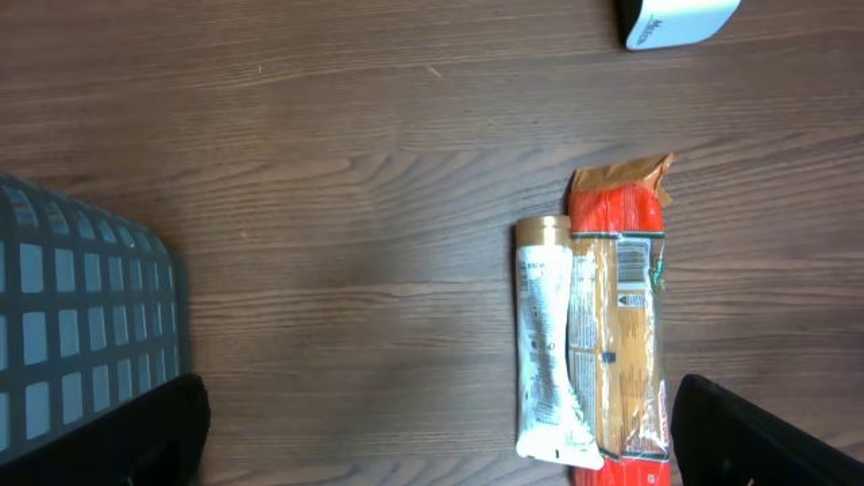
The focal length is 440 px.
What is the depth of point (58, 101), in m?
0.435
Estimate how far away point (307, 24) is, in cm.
43.9
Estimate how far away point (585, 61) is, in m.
0.431
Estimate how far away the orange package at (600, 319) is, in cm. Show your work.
True size ≈ 7.1 cm
Opposite edges: (568, 319), (657, 321)
Size in pixels = √((657 − 568)² + (321 − 319)²) = 89 px
Depth = focal length × true size / size in pixels = 440 × 7.1 / 89 = 35.1 cm
